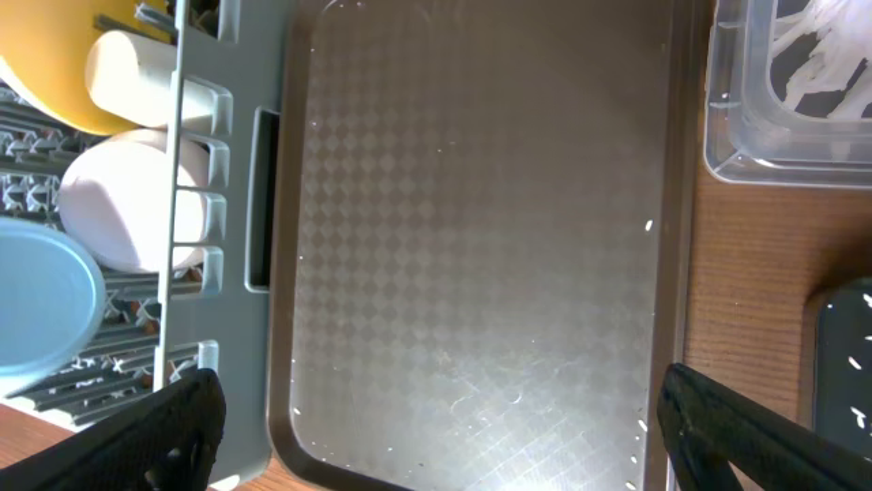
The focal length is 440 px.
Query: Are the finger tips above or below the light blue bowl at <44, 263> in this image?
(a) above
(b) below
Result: b
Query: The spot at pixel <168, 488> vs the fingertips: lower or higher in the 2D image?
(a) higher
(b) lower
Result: b
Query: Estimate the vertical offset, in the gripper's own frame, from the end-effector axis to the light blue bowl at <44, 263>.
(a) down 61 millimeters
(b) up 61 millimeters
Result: a
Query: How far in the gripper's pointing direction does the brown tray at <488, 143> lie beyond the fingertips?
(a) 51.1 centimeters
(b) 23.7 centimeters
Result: b
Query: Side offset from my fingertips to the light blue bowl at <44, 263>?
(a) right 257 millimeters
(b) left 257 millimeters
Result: b
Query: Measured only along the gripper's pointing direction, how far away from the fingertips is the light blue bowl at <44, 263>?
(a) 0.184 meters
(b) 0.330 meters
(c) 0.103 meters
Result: a
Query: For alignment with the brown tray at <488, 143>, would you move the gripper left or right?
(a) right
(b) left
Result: a
